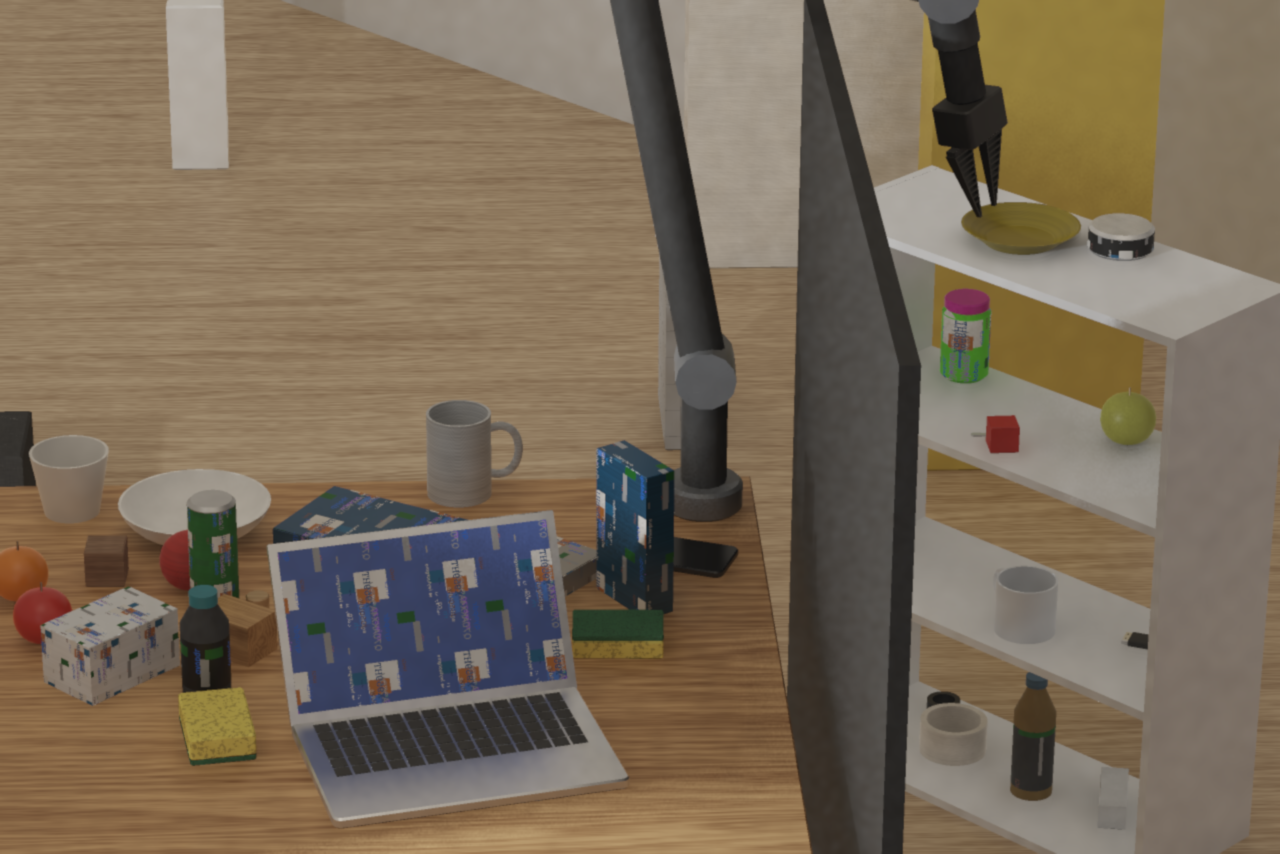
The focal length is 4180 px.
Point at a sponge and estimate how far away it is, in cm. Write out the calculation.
Location: (617, 634)
Edges: (572, 634), (663, 634)
Size in the image = 663 − 572 = 91 px
Actual size ≈ 9.7 cm
Depth = focal length × actual size / size in the image = 4180 × 9.7 / 91 = 445.6 cm
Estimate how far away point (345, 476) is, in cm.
662.7
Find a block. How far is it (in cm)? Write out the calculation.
Location: (106, 561)
Edges: (106, 535), (106, 586)
Size in the image = 586 − 535 = 51 px
Actual size ≈ 5.6 cm
Depth = focal length × actual size / size in the image = 4180 × 5.6 / 51 = 459.0 cm
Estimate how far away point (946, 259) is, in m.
5.372
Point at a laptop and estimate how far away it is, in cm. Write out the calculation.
Location: (435, 670)
Edges: (285, 689), (571, 649)
Size in the image = √((571 − 285)² + (689 − 649)²) = 289 px
Actual size ≈ 30.5 cm
Depth = focal length × actual size / size in the image = 4180 × 30.5 / 289 = 441.1 cm
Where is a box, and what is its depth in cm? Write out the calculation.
Location: (635, 528)
Edges: (634, 609), (636, 447)
Size in the image = √((636 − 634)² + (609 − 447)²) = 162 px
Actual size ≈ 17.9 cm
Depth = focal length × actual size / size in the image = 4180 × 17.9 / 162 = 461.9 cm
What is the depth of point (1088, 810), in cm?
565.8
